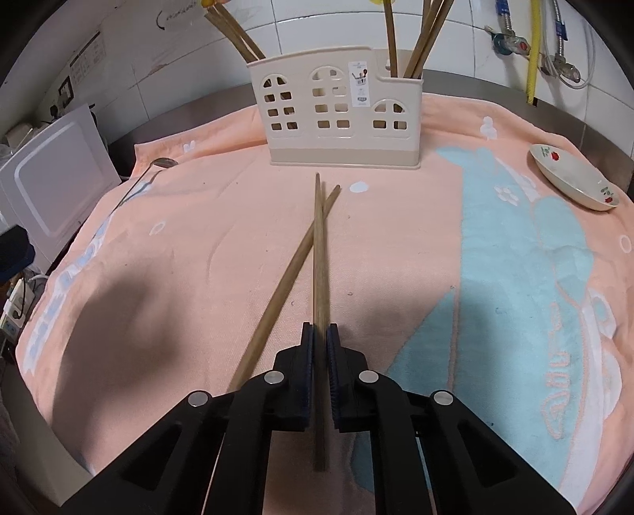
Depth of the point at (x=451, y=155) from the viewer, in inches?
10.7 inches

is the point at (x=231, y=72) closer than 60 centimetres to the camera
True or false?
true

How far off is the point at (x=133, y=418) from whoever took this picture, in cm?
10.1 centimetres

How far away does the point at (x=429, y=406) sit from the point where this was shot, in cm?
6.1 centimetres

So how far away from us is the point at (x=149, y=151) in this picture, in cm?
39.5 centimetres

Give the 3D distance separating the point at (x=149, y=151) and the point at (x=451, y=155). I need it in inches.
22.6 inches

